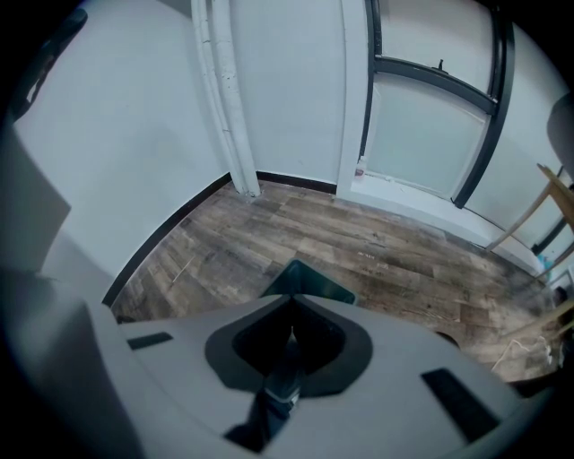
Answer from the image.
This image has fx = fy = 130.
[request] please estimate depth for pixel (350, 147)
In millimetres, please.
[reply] Approximately 660mm.
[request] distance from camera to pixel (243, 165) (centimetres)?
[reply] Depth: 83.4cm.
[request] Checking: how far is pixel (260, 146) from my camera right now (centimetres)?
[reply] It's about 93.6cm away.
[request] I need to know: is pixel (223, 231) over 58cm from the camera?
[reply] yes
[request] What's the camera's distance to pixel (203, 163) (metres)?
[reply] Looks like 0.950m.
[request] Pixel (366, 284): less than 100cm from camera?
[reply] yes
